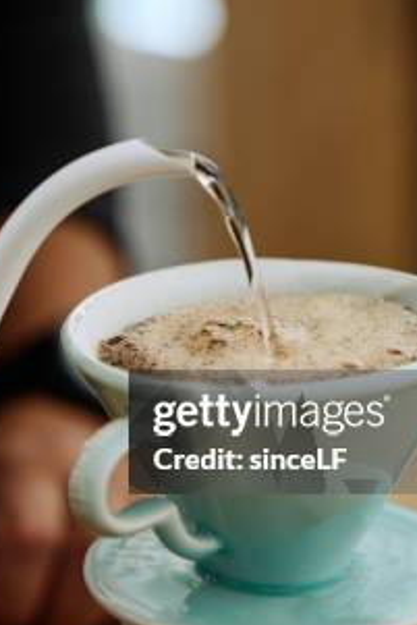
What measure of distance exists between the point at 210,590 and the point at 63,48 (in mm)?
701

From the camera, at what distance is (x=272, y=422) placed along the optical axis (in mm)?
548

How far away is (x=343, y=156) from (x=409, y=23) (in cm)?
28

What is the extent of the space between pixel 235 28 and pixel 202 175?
9.67ft

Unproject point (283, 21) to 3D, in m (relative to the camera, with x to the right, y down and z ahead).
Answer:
(0.14, -0.55, 3.38)

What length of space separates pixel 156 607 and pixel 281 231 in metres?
2.96

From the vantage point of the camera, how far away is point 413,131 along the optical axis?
331 cm

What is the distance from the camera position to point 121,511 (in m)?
0.57

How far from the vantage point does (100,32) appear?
4.15 m

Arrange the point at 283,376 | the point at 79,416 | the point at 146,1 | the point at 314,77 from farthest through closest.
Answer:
the point at 146,1
the point at 314,77
the point at 79,416
the point at 283,376

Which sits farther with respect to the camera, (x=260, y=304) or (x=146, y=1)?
(x=146, y=1)

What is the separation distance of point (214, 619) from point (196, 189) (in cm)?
302

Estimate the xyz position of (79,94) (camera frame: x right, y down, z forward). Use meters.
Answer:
(-0.09, -0.15, 1.22)

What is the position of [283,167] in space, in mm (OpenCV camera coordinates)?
(142, -277, 3444)

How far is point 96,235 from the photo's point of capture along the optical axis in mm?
1093

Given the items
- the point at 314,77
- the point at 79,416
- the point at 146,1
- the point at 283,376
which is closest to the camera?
the point at 283,376

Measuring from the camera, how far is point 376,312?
0.59 meters

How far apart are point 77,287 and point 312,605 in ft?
1.55

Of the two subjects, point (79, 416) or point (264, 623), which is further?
point (79, 416)

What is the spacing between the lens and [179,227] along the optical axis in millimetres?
3807

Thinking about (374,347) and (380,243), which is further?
(380,243)

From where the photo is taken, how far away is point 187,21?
416 cm

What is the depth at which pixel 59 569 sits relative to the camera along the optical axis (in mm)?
905
